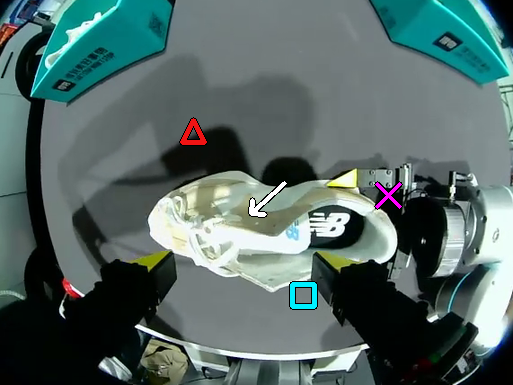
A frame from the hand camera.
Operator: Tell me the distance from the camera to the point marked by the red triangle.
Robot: 9.9 inches.
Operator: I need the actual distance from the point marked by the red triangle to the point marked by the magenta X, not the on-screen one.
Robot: 11.7 inches.
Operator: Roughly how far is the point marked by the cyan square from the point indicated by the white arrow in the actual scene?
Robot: 7.7 inches.
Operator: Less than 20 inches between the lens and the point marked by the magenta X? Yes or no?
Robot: Yes.
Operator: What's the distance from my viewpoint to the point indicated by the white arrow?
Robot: 6.7 inches.
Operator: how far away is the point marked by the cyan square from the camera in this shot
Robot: 10.6 inches.
